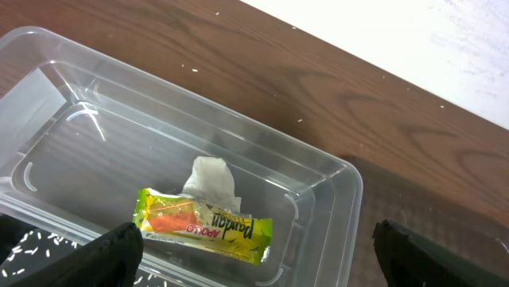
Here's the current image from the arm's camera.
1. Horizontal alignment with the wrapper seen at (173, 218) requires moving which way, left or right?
Left.
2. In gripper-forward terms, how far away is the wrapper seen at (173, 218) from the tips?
Approx. 4.6 inches.
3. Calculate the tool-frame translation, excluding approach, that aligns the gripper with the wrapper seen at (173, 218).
Left 3.1 inches / down 3.9 inches.
